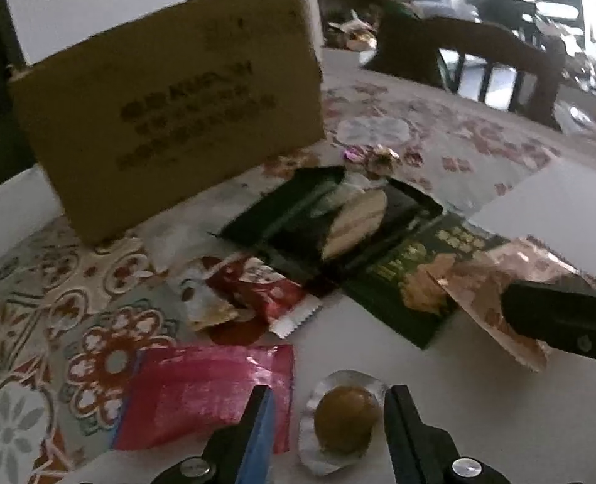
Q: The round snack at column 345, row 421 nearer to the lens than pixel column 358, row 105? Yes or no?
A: yes
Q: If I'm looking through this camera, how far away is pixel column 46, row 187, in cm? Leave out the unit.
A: 43.5
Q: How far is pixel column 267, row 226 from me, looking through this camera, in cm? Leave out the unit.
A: 23.3
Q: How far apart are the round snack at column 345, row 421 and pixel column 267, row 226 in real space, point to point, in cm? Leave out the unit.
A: 13.1
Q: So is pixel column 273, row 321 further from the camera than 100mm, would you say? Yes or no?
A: yes
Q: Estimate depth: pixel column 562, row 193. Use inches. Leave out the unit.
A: 9.5
